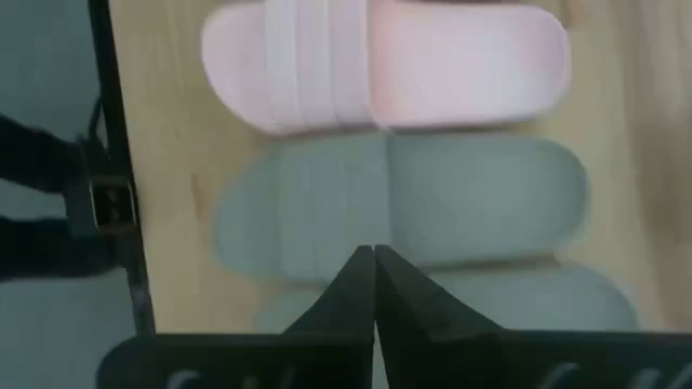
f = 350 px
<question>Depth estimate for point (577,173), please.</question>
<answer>9.0 inches</answer>
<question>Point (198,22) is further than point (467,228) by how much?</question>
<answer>3.5 inches</answer>
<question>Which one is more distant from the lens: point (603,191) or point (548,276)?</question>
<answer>point (603,191)</answer>
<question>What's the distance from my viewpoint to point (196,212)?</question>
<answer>12.9 inches</answer>
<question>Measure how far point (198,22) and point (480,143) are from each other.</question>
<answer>10.9 inches</answer>
